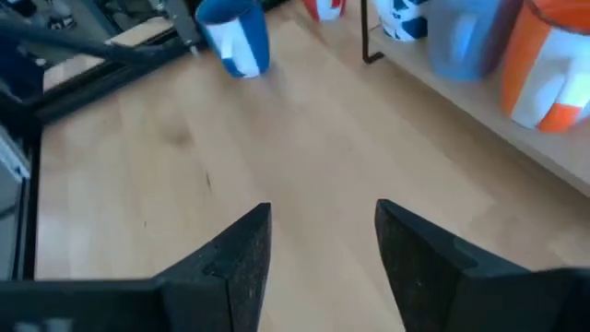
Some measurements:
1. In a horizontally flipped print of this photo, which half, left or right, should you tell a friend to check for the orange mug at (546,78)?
Left
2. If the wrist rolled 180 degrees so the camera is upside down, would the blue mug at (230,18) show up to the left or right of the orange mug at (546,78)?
Right
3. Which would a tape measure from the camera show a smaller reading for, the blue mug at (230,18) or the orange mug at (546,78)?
The orange mug
